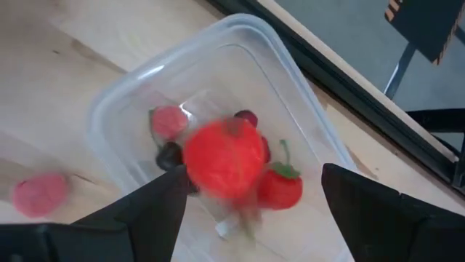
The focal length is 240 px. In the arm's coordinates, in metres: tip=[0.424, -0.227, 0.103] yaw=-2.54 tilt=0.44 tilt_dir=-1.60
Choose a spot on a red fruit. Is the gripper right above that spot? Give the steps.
Red fruit: pixel (224, 160)
Where the gripper would land: (228, 159)
Gap right in the image ≈ -0.003 m
Gap up in the image ≈ -0.001 m
Image right, in the arm's axes = (cos(yaw), sin(yaw)) = (cos(-2.54), sin(-2.54)) = (-0.824, -0.566)
Image up, in the arm's axes = (-sin(yaw), cos(yaw)) = (0.566, -0.824)
Move = gap right × image right + gap up × image up = -0.003 × (-0.824, -0.566) + (-0.001) × (0.566, -0.824) = (0.002, 0.003) m
Goal = tip + move = (0.424, -0.227) + (0.002, 0.003) = (0.426, -0.224) m
Distance to move = √(0.002² + 0.003²) = 0.004 m
Lined up (within 0.02 m)? 0.004 < 0.02, so yes
